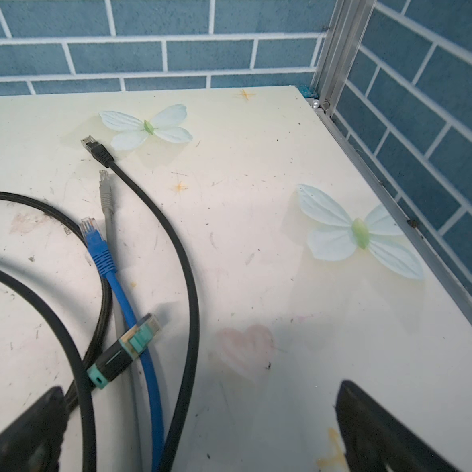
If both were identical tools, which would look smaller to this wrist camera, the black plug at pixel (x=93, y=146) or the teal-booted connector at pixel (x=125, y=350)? the black plug
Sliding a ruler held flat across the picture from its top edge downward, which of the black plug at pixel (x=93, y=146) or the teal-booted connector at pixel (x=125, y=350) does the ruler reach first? the black plug
